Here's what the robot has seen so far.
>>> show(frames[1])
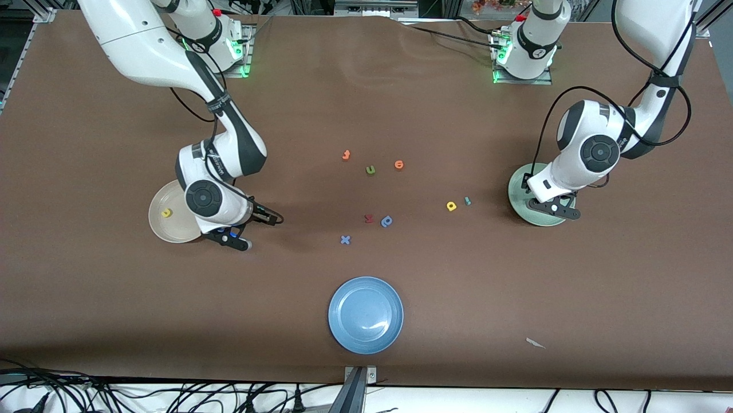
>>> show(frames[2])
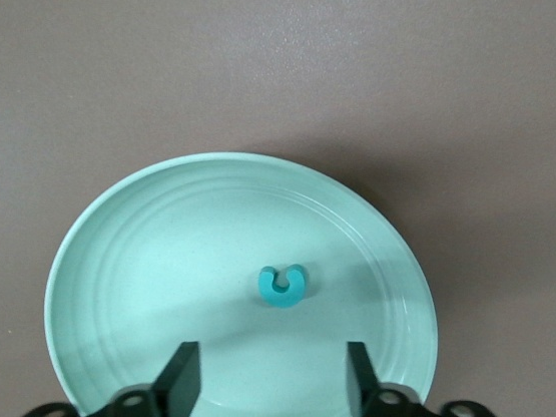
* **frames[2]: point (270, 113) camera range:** 18.9 cm.
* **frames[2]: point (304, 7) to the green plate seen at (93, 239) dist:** 15.1 cm.
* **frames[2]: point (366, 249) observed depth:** 18.8 cm.
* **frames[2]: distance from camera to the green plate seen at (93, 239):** 19.8 cm.
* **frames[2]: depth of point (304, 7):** 17.6 cm.
